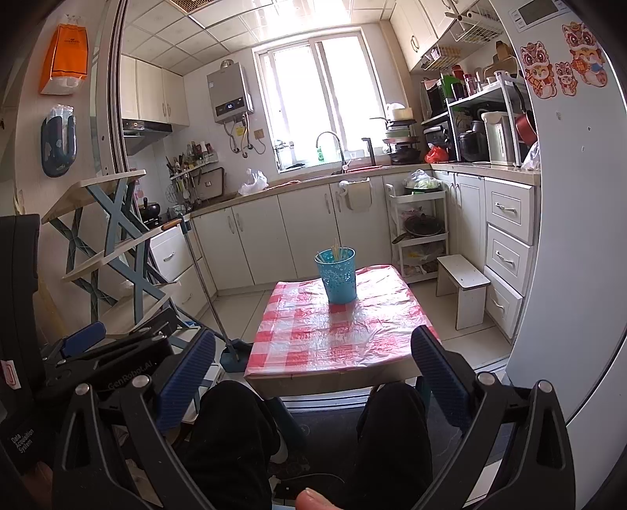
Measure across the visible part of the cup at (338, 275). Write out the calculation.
Actual size ≈ 11.1 cm
Edges: (320, 276), (355, 275)
Apparent size = √((355 − 320)² + (276 − 275)²) = 35 px
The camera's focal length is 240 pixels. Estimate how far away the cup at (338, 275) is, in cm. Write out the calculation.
Distance = focal length × actual size / apparent size = 240 × 11.1 / 35 = 76.1 cm
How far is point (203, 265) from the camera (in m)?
1.811
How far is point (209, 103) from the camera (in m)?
1.798
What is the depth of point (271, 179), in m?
2.090
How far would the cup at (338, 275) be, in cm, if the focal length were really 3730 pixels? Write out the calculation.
Distance = focal length × actual size / apparent size = 3730 × 11.1 / 35 = 1182.9 cm
